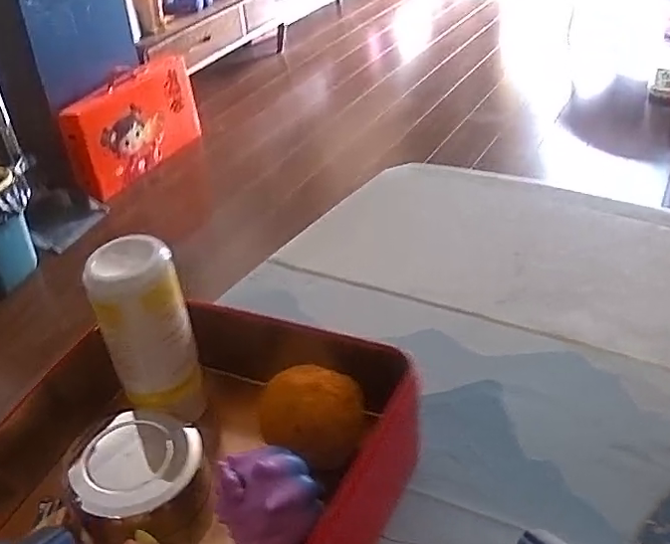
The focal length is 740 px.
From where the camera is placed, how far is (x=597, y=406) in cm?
40.4

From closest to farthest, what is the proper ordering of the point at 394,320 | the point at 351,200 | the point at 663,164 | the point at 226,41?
the point at 394,320
the point at 351,200
the point at 663,164
the point at 226,41

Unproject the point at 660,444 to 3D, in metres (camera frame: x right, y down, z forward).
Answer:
(0.181, 0.090, 0.375)

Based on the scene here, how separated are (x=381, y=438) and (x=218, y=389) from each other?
0.145 meters

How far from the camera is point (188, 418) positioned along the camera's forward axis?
407 millimetres

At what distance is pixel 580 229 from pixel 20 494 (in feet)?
1.421

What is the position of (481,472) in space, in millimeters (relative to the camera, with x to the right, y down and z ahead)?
(78, 104, 374)

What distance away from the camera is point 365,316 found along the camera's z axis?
1.607 feet

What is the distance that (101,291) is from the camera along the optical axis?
1.154ft

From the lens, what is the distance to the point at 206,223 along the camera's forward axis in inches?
82.82

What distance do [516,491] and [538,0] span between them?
388.6cm

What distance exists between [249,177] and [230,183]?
0.064 meters

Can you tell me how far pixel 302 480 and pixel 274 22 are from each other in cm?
299.9

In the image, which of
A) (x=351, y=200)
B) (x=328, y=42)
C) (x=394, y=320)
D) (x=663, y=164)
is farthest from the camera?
(x=328, y=42)

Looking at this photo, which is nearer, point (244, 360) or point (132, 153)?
point (244, 360)

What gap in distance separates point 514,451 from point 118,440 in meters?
0.212

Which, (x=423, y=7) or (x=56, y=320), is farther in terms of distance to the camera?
(x=423, y=7)

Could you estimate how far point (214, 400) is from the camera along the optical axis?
428mm

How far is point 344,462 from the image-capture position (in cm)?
35.0

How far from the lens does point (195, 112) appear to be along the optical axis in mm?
2524

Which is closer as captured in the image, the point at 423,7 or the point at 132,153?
the point at 132,153

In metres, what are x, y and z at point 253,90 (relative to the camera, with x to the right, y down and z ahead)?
(-0.321, -0.739, 2.926)

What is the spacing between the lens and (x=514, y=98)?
8.779 ft
